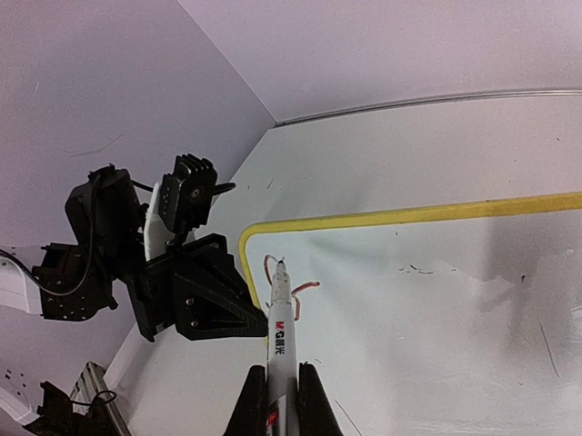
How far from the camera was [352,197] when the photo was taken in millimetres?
450

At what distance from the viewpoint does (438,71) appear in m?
0.470

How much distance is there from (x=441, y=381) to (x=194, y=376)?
0.363 metres

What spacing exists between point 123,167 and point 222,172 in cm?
24.3

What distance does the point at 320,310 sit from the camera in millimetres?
170

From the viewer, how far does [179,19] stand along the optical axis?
60.9 centimetres

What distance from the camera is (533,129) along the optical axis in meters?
0.320

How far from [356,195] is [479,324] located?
342mm

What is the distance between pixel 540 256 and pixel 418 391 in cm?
10.1

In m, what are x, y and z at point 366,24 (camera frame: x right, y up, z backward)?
(0.144, 0.345, -0.466)

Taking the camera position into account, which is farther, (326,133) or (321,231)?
(326,133)

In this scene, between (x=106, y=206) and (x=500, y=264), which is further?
(x=106, y=206)

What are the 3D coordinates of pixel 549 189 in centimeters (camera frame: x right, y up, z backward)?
(29.8, 3.4, -26.3)

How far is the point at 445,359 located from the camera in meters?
0.132

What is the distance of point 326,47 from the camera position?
55.4 centimetres

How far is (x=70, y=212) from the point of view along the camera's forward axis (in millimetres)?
243

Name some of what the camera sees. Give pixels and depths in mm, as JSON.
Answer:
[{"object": "marker", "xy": [282, 327], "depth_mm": 109}]
